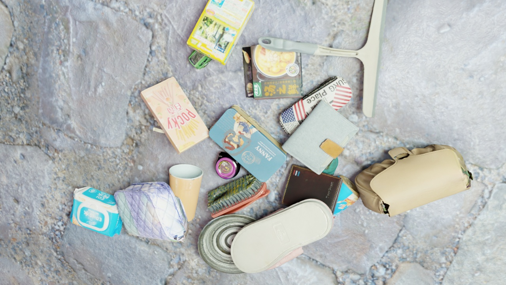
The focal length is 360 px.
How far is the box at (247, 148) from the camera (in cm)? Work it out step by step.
Opposite edges: (219, 117), (278, 169)
Real span ≈ 17.3 cm
Apparent span = √((278 - 219)² + (169 - 117)²) = 79 px
Distance from the camera = focal length · real span / apparent span = 360 · 17.3 / 79 = 78.8 cm
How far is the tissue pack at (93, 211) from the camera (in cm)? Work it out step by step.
Opposite edges: (72, 205), (122, 223)
Real span ≈ 13.3 cm
Apparent span = √((122 - 72)² + (223 - 205)²) = 53 px
Distance from the camera = focal length · real span / apparent span = 360 · 13.3 / 53 = 90.3 cm
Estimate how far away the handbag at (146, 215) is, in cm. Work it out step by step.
Opposite edges: (118, 212), (185, 213)
Real span ≈ 15.5 cm
Apparent span = √((185 - 118)² + (213 - 212)²) = 67 px
Distance from the camera = focal length · real span / apparent span = 360 · 15.5 / 67 = 83.3 cm
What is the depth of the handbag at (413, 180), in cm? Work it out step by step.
Opposite edges: (359, 195), (463, 158)
Real span ≈ 21.5 cm
Apparent span = √((463 - 359)² + (195 - 158)²) = 110 px
Distance from the camera = focal length · real span / apparent span = 360 · 21.5 / 110 = 70.4 cm
